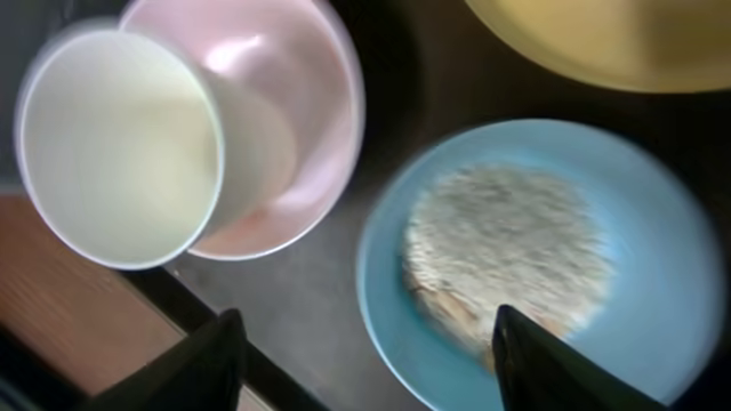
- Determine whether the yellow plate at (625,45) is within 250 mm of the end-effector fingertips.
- Yes.
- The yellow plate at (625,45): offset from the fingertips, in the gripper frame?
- Right: 110 mm, up: 68 mm, forward: 96 mm.
